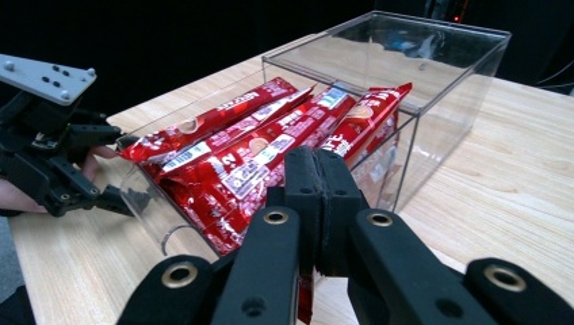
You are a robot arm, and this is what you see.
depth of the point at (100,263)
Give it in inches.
Depth: 9.6 in.
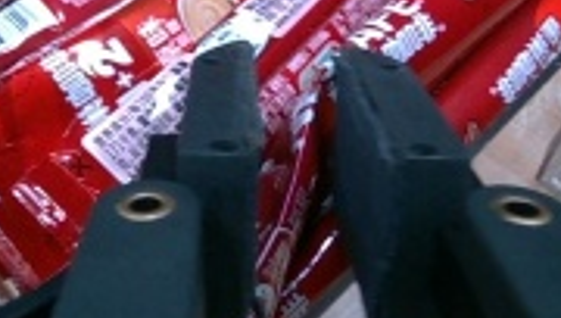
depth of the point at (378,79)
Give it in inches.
Depth: 3.4 in.
